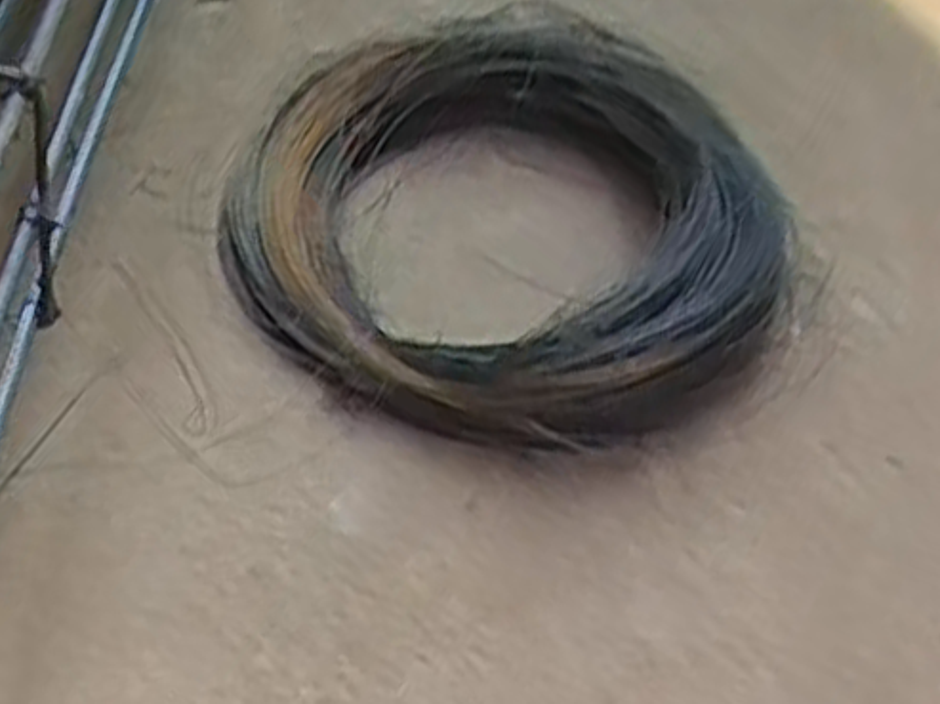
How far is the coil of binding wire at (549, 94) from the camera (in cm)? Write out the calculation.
Endpoints: (218, 225), (791, 225)
Real size ≈ 34.7 cm
Size in pixels = 791 - 218 = 573 px
Focal length ≈ 1360 px
Depth = focal length · real size / size in pixels = 1360 · 34.7 / 573 = 82.4 cm
